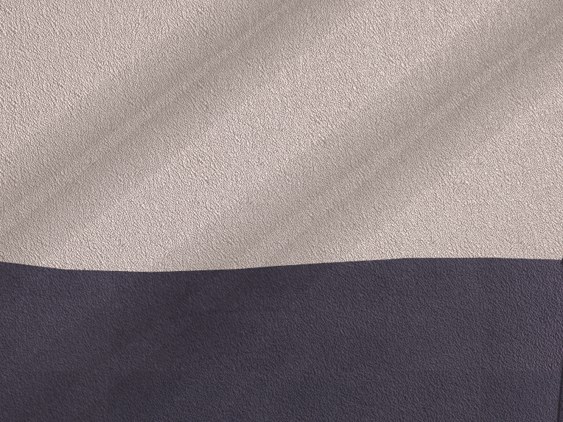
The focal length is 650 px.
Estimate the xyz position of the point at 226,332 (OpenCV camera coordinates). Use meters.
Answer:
(-0.07, 0.16, 0.89)

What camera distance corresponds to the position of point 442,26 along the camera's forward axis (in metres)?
0.90

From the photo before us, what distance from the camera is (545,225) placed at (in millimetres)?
913

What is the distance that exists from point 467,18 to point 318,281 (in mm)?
417

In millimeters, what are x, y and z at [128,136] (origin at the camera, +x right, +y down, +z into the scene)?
(-211, -103, 894)

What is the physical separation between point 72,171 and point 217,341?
306 millimetres

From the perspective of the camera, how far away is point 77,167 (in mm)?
893

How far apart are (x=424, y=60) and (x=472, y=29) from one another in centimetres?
8

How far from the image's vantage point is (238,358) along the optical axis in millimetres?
886

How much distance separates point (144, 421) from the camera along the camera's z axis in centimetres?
88

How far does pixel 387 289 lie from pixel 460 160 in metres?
0.20

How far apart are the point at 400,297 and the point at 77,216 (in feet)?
1.50

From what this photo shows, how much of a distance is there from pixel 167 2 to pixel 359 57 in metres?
0.28

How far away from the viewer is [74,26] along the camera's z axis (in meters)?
0.89

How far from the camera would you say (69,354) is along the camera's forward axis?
881 mm

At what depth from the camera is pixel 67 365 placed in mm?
879

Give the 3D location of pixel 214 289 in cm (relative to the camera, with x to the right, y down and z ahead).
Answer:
(-9, 11, 90)

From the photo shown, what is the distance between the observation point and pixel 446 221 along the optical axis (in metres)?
0.91
